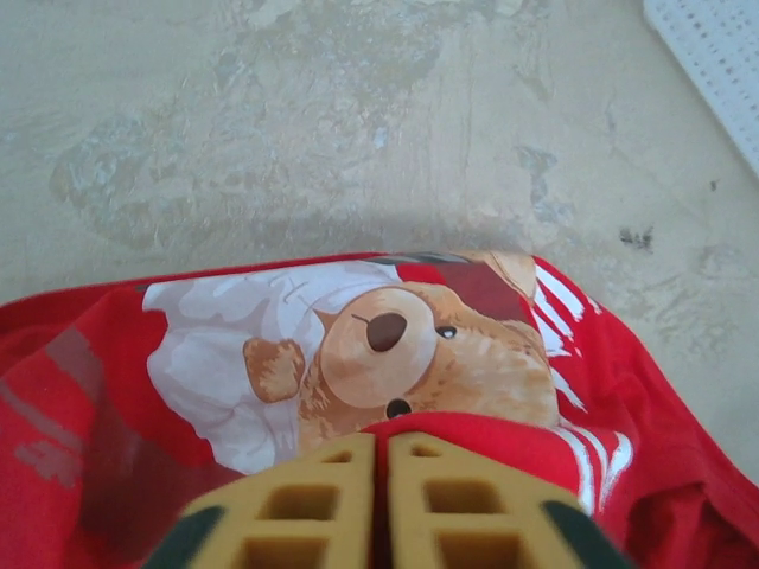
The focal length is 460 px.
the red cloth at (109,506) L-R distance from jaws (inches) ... left by 3.9
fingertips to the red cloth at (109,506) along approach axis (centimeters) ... 4.6
